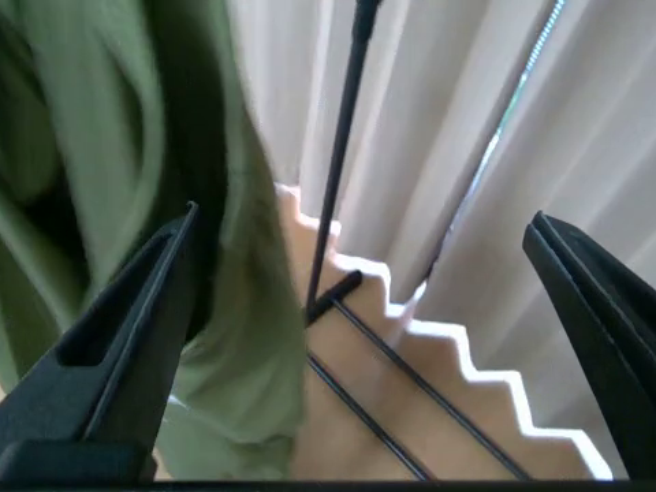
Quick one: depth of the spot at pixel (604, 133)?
Around 24.9 inches
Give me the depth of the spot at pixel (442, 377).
Around 41.7 inches
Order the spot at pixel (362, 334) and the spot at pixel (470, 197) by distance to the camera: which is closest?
The spot at pixel (470, 197)
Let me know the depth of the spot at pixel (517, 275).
Around 35.9 inches
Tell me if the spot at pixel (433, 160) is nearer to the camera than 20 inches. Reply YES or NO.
NO
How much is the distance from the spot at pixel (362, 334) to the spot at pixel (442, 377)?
Around 8.6 inches
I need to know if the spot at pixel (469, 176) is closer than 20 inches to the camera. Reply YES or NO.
NO
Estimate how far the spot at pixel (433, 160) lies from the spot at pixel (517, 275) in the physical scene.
Around 12.0 inches
